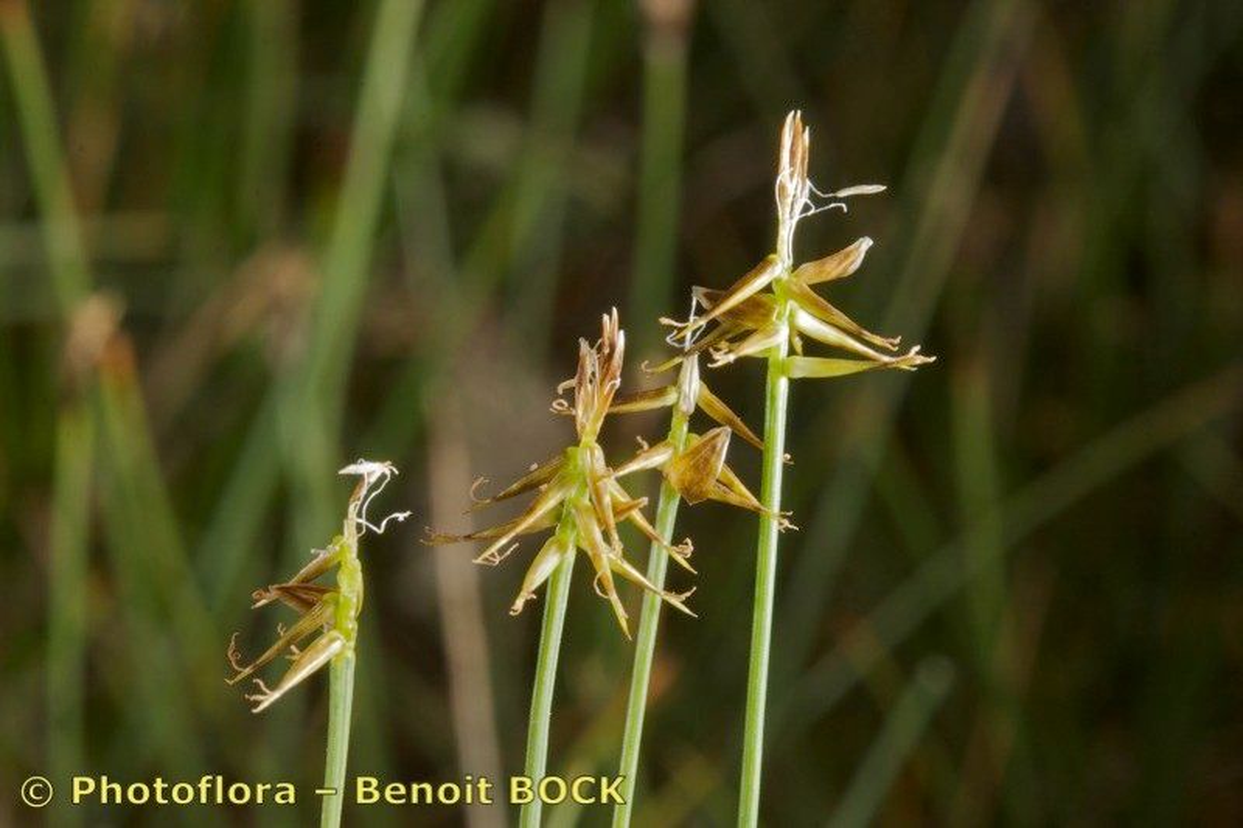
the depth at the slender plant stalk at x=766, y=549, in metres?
about 0.080 m
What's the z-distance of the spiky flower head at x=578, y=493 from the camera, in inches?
about 3.3 in
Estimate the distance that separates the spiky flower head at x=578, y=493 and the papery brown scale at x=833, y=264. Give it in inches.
about 0.5 in
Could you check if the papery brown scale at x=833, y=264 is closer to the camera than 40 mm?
no
